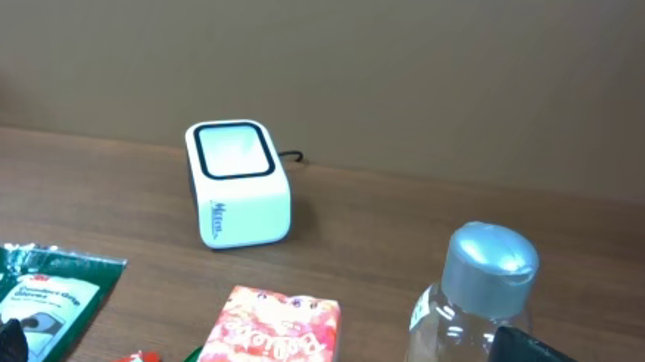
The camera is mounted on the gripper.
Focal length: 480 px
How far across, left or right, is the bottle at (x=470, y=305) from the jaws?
Right: 7.9 centimeters
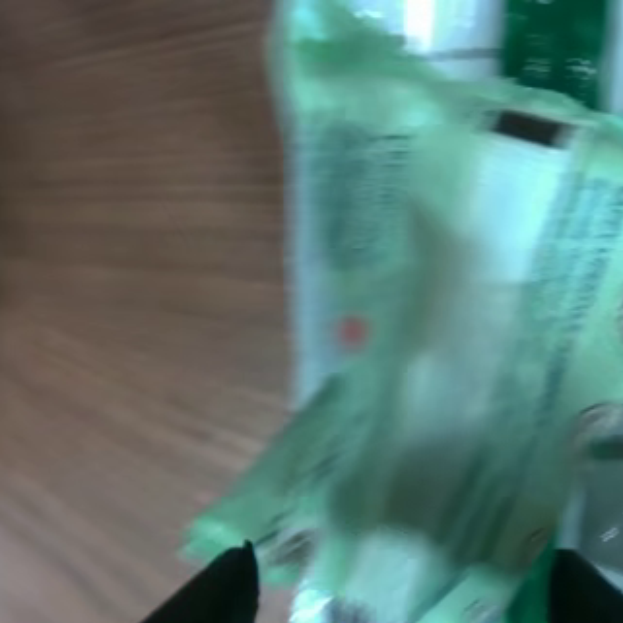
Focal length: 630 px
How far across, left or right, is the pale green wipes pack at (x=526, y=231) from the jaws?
Right: 1.7 centimeters
